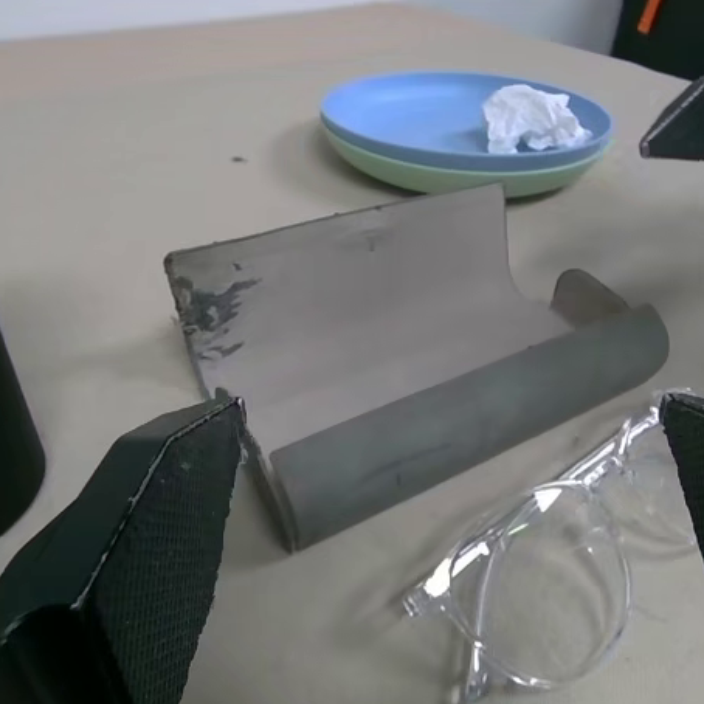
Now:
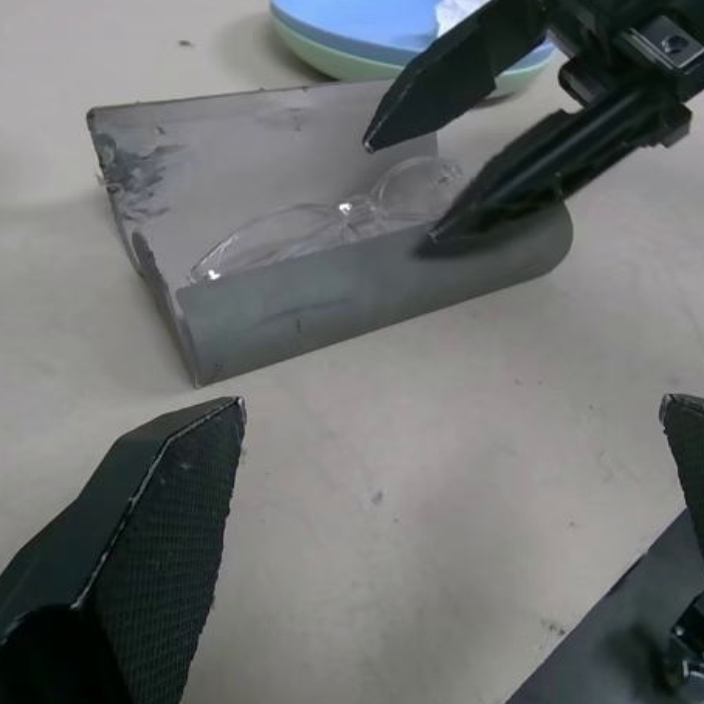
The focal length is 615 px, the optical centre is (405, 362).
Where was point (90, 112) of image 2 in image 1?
[168, 257]
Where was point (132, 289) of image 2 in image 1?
hidden
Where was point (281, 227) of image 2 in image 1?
[358, 352]
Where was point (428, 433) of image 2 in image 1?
[552, 592]
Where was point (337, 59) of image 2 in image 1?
[390, 166]
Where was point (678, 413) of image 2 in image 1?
on the gripper
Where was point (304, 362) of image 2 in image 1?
[404, 511]
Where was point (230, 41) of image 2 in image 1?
[282, 154]
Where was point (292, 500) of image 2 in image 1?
[414, 691]
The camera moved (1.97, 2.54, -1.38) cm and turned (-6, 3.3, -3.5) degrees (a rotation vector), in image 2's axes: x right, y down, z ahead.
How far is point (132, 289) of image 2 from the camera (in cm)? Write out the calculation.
In image 1: hidden, so can't triangulate
Depth ≈ 21.5 cm
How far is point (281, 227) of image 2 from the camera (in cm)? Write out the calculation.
In image 1: (358, 352)
Lens distortion: small
With the camera's turn undone = (358, 352) rotated by (6, -3.3, 3.5) degrees = (324, 283)
Disparity in y = 283 - 227 = 56 px
Pixels from centre = 283 - 362 = -79 px
Depth = (focal length · move down - pixels from centre · move ahead) / disparity = (615 · 2.54 - (-79) · (-1.38)) / 56 = (1562.1 - 109.02) / 56 = 1453.08 / 56 = 25.9 cm
